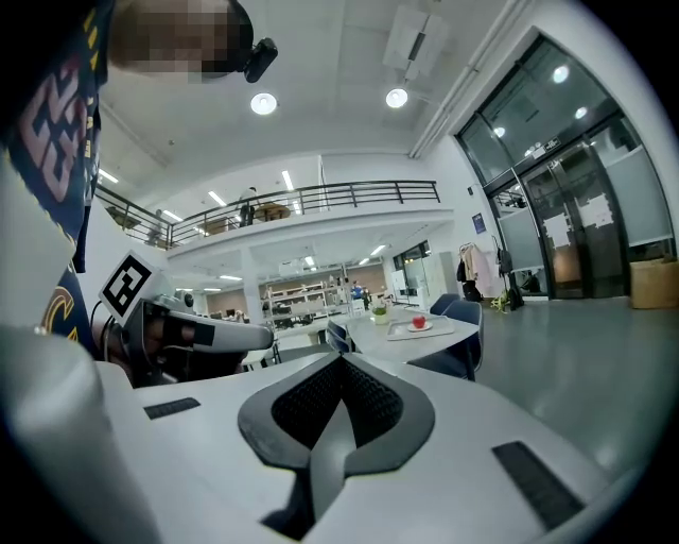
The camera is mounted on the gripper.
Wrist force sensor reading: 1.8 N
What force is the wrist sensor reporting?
1.8 N

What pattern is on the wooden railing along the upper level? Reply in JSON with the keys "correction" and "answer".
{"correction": "The railing is not wooden; it looks like dark metal.", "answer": "It has plain horizontal bars."}

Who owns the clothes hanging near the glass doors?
Can't tell from a photo.

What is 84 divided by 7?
12

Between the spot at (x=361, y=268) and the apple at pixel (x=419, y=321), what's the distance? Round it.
21 feet

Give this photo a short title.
Gripper view of a bright two-level workspace

